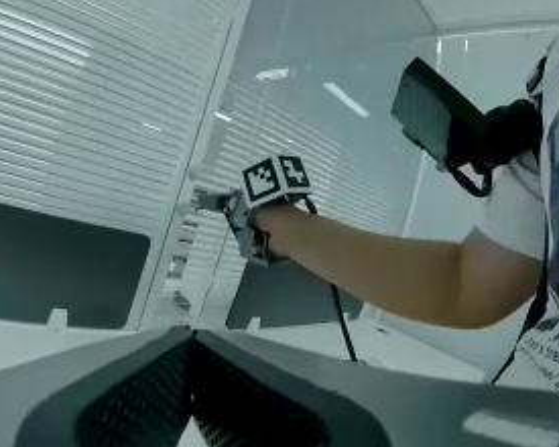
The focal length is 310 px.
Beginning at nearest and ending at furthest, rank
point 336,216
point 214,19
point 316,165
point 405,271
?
point 405,271
point 214,19
point 316,165
point 336,216

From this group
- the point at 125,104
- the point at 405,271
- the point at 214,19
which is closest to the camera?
the point at 405,271

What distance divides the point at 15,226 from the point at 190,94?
469mm

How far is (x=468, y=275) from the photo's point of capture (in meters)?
0.372

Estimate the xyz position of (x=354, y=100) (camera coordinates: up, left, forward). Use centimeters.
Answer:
(43.3, -28.5, 107.8)

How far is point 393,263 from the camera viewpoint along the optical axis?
400 mm

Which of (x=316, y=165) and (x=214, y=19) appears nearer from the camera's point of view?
(x=214, y=19)

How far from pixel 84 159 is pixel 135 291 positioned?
0.315 m

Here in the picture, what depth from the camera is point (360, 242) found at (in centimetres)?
41.5

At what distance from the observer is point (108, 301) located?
58.8 centimetres

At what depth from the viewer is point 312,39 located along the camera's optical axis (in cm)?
87.3

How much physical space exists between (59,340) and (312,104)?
3.022 feet

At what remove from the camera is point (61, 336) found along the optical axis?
50.4 centimetres

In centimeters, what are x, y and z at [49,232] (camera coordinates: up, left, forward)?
(-2.9, 42.0, 46.6)

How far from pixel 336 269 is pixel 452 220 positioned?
4.102 feet

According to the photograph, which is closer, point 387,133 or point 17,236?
point 17,236

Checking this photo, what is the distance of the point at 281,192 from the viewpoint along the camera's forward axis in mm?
415

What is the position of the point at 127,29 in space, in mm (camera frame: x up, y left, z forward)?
(400, 294, 494)

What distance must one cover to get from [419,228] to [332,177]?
70.3 centimetres

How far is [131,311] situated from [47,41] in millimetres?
607

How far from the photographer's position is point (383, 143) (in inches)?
50.21

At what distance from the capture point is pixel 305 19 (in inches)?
33.14

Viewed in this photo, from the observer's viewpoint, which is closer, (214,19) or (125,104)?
(125,104)
